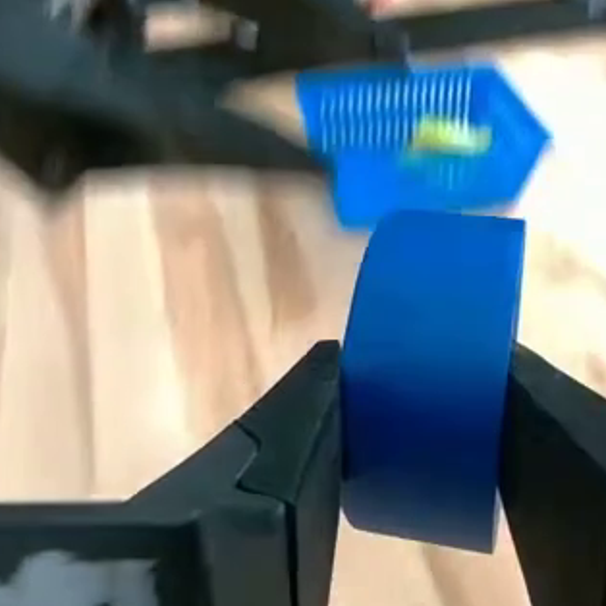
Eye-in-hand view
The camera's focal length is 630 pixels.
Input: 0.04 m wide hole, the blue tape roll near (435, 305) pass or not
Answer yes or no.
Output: yes
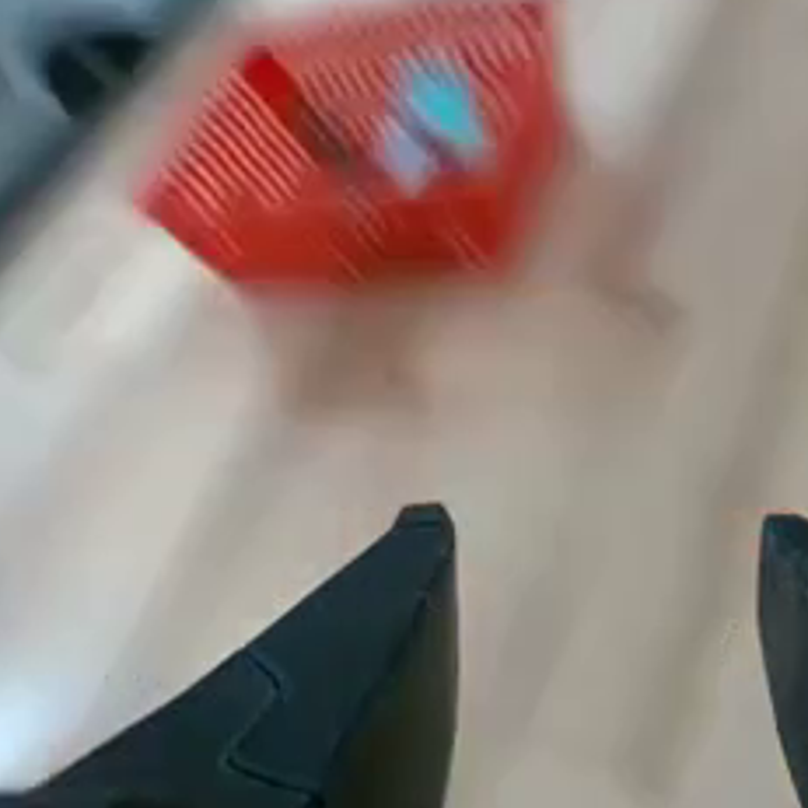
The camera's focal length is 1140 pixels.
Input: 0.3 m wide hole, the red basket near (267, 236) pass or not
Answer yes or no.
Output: yes
